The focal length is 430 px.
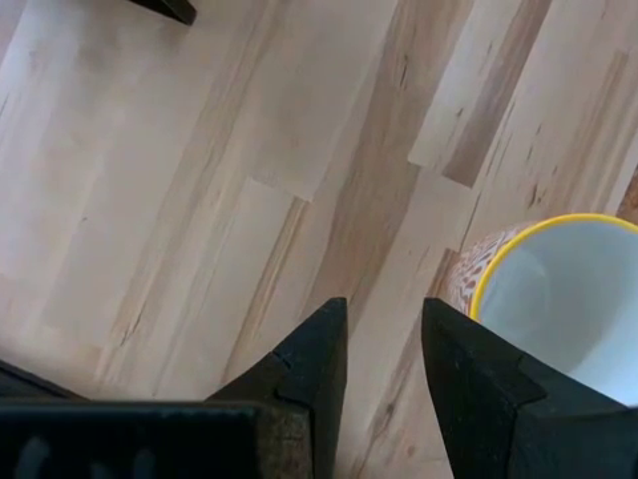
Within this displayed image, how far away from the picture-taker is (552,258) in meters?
0.253

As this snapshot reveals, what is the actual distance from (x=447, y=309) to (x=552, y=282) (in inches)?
7.71

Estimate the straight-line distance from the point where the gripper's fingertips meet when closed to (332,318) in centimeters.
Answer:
2.3

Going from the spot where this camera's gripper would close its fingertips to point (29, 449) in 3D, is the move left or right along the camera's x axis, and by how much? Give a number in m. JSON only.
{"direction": "left", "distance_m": 0.042}

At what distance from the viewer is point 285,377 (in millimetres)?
66

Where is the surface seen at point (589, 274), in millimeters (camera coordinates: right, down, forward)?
(144, 19, 218)

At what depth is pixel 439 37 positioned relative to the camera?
0.263 m

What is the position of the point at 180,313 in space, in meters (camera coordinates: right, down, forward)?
(-0.087, 0.047, 0.278)

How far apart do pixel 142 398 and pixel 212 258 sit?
0.327 ft

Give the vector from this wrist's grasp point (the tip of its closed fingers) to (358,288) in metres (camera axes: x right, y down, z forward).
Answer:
(0.006, 0.010, 0.158)

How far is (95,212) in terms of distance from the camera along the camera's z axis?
0.284 meters

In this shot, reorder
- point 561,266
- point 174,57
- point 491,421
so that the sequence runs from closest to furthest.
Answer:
point 491,421
point 561,266
point 174,57

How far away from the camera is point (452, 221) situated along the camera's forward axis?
26.1 cm

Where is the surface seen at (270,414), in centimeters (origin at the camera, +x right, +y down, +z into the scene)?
(-0.4, 1.5, 3.8)

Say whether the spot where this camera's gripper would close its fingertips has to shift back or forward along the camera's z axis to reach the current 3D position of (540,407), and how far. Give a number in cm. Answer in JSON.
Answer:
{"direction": "back", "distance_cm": 5.3}

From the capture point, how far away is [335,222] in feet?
0.881

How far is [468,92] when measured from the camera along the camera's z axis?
0.261 meters

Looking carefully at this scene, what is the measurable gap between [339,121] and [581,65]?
0.154m

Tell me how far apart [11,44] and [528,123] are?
33.2cm

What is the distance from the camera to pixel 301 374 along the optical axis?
6.7 cm

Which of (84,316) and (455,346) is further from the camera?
(84,316)

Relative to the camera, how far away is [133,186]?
11.10 inches

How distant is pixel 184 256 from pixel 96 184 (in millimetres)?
73

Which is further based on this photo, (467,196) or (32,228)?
(32,228)

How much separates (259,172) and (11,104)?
16.7cm

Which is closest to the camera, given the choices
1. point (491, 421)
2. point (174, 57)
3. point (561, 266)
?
point (491, 421)

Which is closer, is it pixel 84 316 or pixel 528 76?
pixel 528 76
